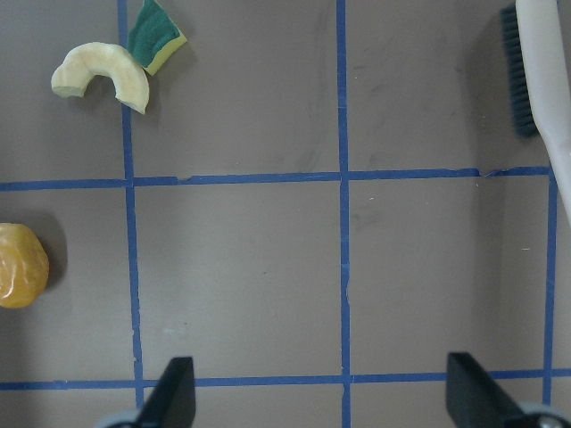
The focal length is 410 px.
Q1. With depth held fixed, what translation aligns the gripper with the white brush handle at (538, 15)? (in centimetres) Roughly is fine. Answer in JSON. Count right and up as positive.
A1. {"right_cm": 24, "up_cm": 23}

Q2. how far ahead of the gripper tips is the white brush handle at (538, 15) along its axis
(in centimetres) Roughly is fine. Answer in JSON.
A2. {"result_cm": 27}

